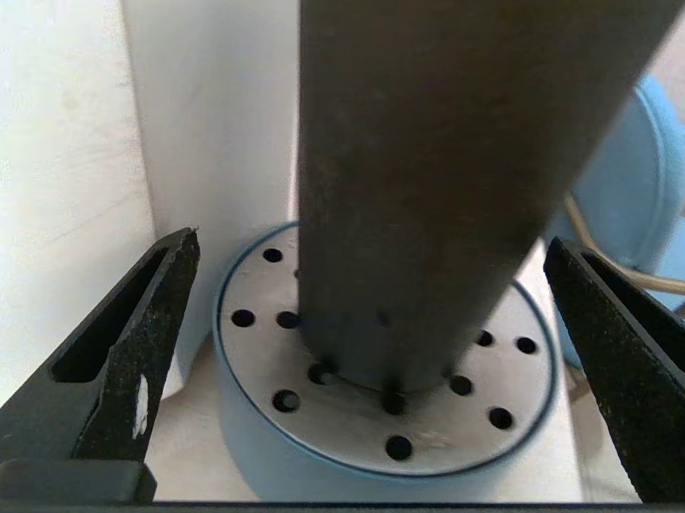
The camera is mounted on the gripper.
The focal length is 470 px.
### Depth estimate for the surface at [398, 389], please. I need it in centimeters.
Somewhere near 15.4 centimeters.

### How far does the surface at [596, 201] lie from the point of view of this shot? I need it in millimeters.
Roughly 666 millimeters.

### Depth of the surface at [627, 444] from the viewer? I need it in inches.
I'd say 3.7 inches.

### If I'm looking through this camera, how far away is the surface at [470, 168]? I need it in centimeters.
9.5 centimeters.

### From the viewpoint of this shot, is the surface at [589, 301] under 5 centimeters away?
no

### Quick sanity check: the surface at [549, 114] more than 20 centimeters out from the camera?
no

